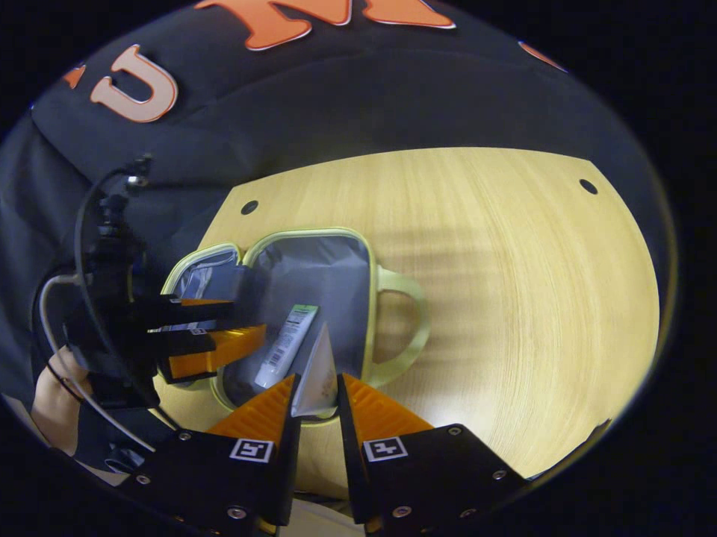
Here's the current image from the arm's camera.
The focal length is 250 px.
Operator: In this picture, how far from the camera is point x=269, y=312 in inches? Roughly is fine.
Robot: About 14 inches.
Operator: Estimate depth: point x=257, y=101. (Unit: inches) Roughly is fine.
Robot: About 13 inches.
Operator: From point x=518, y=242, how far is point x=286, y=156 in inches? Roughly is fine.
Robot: About 21 inches.
